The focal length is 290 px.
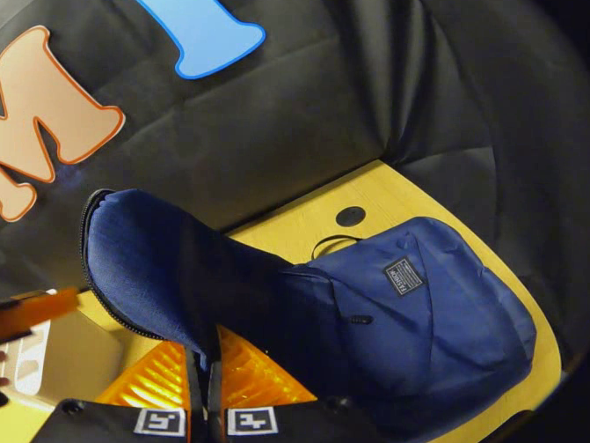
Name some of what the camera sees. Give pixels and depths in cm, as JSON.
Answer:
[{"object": "schoolbag", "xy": [418, 311], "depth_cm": 26.9}]

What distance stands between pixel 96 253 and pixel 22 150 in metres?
0.469

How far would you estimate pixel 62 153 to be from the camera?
0.349 meters

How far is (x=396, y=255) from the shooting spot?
1.085 ft

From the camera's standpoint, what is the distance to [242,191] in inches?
20.79

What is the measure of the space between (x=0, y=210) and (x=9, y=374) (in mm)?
407

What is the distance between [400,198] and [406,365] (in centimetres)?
33.4

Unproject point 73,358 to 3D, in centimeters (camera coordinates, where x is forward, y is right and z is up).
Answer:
(28.3, -31.4, -25.2)

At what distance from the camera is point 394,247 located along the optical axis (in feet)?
1.119

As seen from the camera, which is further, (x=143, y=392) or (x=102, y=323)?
(x=102, y=323)

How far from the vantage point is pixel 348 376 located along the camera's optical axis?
233 mm

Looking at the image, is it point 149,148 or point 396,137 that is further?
point 396,137

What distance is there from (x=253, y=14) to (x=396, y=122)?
0.358m

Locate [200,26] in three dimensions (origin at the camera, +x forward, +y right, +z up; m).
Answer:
(0.326, -0.118, 0.348)

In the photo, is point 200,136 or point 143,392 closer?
point 143,392

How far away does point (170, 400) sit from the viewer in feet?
0.234

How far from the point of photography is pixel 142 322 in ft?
0.332

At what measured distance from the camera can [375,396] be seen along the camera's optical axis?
21.0 centimetres
